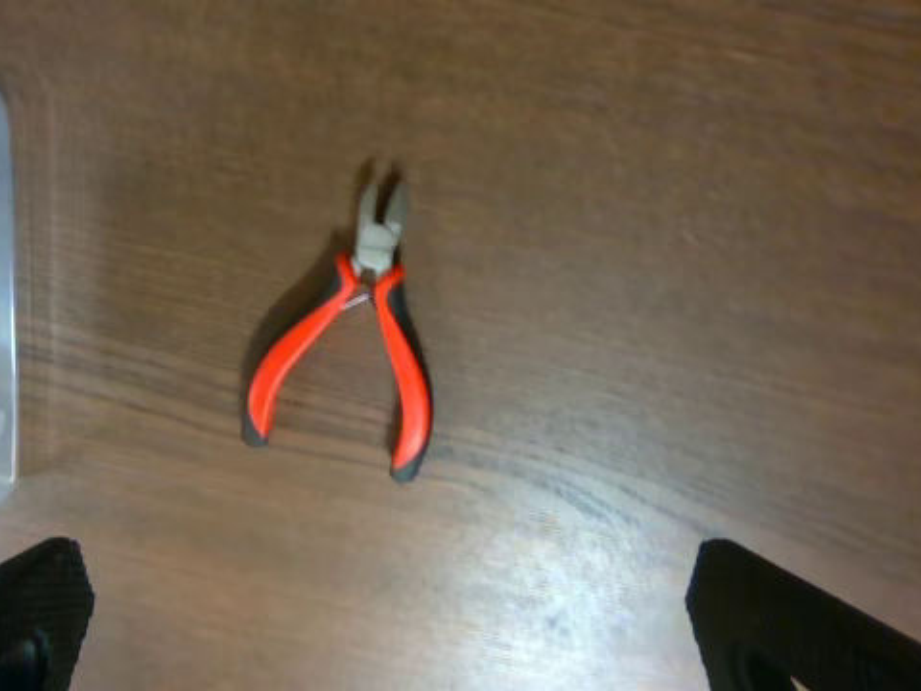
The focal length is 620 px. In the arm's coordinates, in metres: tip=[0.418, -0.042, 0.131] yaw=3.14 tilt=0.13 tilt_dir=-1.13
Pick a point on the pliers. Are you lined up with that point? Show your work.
Pliers: at (367, 271)
Spot straight below the gripper: (409, 328)
Error right in the image ≈ -0.015 m
Error up in the image ≈ 0.020 m
Image right, in the arm's axes = (cos(yaw), sin(yaw)) = (cos(3.14), sin(3.14)) = (-1.000, 0.002)
Image up, in the arm's axes = (-sin(yaw), cos(yaw)) = (-0.002, -1.000)
Move = error right × image right + error up × image up = -0.015 × (-1.000, 0.002) + 0.020 × (-0.002, -1.000) = (0.015, -0.020) m
Goal = tip + move = (0.418, -0.042) + (0.015, -0.020) = (0.433, -0.062) m
Length of the move = √(0.015² + (-0.020)²) = 0.025 m
Lined up (within 0.02 m)? 0.025 ≥ 0.02, so no
